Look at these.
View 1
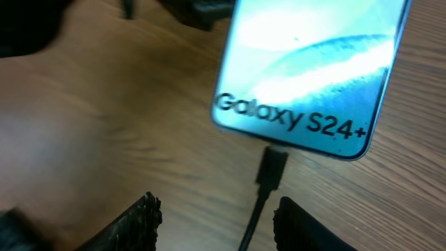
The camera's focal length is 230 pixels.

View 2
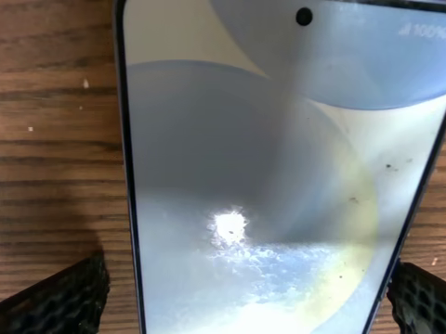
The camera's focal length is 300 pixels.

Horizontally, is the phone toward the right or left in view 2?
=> right
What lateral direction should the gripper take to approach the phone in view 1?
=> right
